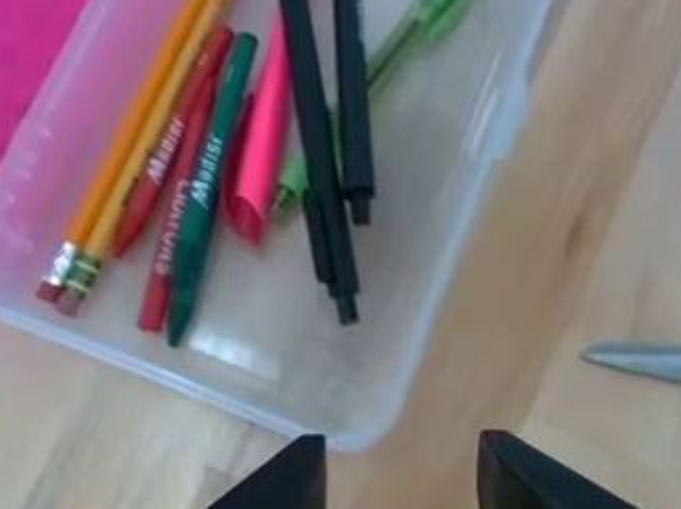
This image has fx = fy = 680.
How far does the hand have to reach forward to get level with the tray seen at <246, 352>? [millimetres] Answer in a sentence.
The fingertips would draw even with the tray seen at <246, 352> after a forward move of 107 millimetres.
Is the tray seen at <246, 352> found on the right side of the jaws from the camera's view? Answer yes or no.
no
